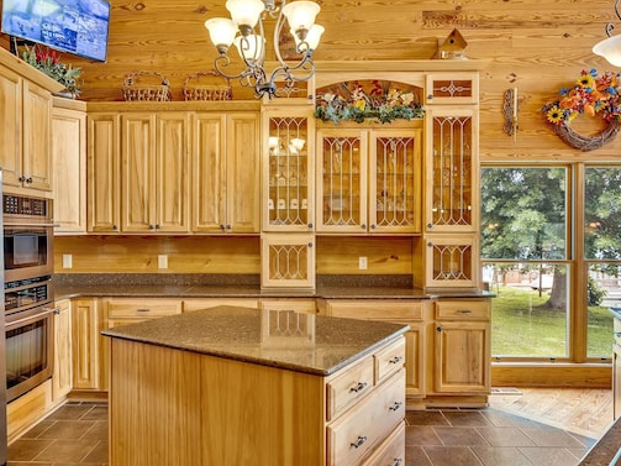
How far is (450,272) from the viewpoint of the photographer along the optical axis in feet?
12.5

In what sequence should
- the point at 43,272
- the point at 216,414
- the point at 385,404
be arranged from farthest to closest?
the point at 43,272, the point at 385,404, the point at 216,414

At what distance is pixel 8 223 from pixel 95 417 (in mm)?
1563

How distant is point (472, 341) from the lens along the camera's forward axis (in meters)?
3.56

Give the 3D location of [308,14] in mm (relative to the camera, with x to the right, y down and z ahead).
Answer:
(-15, -1034, 2139)

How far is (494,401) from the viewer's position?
375 centimetres

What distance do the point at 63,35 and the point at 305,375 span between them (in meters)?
3.65

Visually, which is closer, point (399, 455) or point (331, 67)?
point (399, 455)

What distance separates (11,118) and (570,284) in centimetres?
473

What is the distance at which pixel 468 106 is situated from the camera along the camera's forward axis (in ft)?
12.4

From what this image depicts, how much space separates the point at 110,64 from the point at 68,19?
0.52 meters

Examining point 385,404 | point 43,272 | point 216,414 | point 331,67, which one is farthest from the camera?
point 331,67

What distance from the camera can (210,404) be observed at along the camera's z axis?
1.71 meters

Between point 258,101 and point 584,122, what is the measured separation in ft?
9.62

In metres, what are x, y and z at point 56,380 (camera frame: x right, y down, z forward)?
(-1.91, 1.10, 3.20)

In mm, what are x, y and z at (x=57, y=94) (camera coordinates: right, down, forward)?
(-2086, -1138, 3579)

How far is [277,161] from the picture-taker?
3830 mm

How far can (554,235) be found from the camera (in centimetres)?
427

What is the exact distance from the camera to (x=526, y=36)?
423cm

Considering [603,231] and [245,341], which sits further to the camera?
[603,231]

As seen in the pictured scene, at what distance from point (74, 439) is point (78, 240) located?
1890 mm

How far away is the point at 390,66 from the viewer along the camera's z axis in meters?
3.76

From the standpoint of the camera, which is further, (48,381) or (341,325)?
(48,381)
